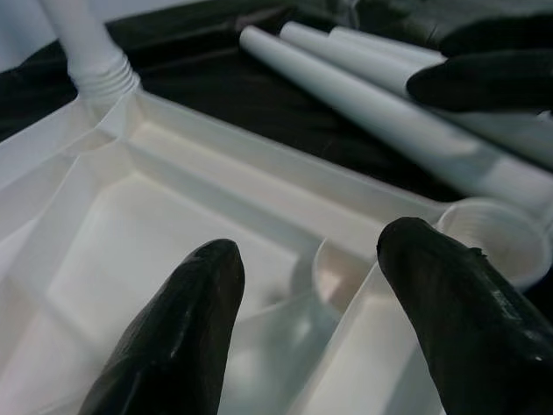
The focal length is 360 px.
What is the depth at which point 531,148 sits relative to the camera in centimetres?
21.1

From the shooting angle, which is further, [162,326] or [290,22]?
[290,22]

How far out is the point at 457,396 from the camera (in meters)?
0.068

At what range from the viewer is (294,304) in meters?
0.173

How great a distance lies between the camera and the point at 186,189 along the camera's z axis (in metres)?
0.225

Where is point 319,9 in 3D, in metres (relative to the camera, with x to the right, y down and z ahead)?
(0.049, -0.226, 0.401)

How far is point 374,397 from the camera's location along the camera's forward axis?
0.473 feet

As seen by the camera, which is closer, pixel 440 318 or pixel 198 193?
pixel 440 318

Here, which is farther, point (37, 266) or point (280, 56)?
point (280, 56)

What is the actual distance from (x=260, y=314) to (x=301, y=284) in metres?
0.025

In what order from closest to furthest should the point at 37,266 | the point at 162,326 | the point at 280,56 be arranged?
the point at 162,326, the point at 37,266, the point at 280,56

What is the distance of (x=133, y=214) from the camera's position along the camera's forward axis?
0.729ft

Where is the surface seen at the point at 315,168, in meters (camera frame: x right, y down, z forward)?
(0.023, -0.023, 0.210)

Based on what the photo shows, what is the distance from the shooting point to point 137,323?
6.6cm

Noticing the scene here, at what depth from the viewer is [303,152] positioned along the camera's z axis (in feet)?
0.865

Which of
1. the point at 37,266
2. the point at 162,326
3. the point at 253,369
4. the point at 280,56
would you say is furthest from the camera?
the point at 280,56

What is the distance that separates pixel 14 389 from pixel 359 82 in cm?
27.9

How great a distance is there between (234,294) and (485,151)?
7.59 inches

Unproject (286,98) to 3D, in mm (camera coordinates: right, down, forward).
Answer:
(8, -95, 312)

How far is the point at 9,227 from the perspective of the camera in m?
0.212

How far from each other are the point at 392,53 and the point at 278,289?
0.245 m

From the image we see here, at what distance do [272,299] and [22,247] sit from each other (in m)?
0.148

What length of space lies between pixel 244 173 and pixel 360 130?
0.345 ft
